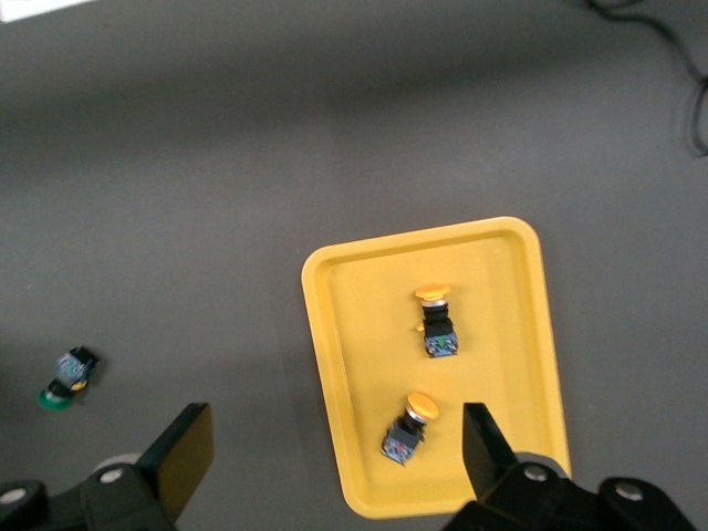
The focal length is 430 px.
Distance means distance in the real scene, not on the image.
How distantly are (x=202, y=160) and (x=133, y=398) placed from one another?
33.0 centimetres

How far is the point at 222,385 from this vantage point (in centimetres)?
55.3

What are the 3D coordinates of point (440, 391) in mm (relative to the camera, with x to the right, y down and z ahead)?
(101, 150, 516)

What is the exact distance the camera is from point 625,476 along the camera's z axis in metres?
0.503

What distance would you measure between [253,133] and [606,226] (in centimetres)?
42.0

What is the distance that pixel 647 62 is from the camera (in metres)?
0.451

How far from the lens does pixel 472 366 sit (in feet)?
1.668

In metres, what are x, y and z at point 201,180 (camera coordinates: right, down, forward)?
(-0.191, -0.106, 0.525)

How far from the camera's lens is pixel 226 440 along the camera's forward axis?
561 millimetres

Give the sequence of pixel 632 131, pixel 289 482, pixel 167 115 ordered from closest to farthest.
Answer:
pixel 632 131 → pixel 167 115 → pixel 289 482

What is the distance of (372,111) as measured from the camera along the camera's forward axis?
492 millimetres

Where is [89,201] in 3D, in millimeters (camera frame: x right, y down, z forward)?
(-345, -84, 547)

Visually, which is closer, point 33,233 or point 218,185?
point 218,185

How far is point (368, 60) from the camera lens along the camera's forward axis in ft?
1.594

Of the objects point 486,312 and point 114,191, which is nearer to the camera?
point 486,312

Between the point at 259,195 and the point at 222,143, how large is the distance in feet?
0.253

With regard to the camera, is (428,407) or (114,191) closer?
(428,407)

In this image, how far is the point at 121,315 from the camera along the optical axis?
0.559 metres

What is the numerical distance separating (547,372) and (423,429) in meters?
0.160

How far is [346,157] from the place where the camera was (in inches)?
19.72

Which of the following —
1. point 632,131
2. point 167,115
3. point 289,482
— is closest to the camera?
point 632,131

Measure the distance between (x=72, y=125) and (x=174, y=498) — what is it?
574mm

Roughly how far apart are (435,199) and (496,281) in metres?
0.118
